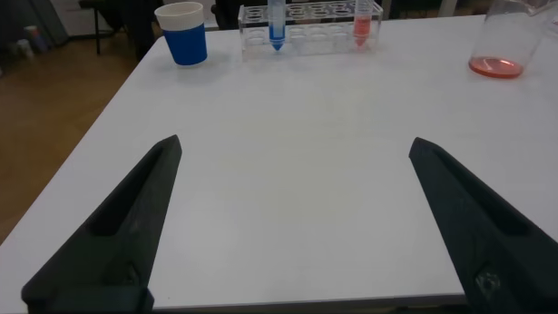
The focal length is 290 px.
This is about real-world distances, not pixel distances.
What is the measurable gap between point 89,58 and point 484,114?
2834 millimetres

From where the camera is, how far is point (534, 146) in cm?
32.6

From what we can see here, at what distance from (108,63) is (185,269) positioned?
2548mm

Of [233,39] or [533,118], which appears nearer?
[533,118]

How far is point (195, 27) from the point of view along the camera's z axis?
18.22 inches

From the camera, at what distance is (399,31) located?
590 millimetres

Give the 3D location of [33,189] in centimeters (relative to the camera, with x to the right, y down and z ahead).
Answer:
(-112.3, 14.7, 129.7)

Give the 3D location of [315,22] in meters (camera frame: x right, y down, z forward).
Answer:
(0.072, -0.267, 0.580)

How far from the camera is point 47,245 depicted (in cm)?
25.3

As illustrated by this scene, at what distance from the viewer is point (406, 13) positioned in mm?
2875

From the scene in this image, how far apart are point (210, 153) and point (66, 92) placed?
86.18 inches

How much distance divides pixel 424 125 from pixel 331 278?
0.769 feet

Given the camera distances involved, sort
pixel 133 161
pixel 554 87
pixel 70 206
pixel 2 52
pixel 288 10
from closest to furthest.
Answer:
1. pixel 70 206
2. pixel 133 161
3. pixel 554 87
4. pixel 288 10
5. pixel 2 52

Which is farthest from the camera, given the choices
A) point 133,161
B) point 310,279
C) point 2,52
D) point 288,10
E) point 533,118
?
point 2,52

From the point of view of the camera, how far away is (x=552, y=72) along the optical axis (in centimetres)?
44.6

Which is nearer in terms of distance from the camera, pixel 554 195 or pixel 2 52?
pixel 554 195

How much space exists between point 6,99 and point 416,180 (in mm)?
2610

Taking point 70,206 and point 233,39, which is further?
point 233,39

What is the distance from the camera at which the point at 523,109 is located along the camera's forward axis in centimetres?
37.9

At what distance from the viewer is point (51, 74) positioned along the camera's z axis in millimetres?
2180

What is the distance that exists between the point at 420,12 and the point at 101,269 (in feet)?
11.410

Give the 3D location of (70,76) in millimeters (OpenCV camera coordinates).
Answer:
(-1563, -602, 2138)

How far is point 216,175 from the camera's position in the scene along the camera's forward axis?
0.310m
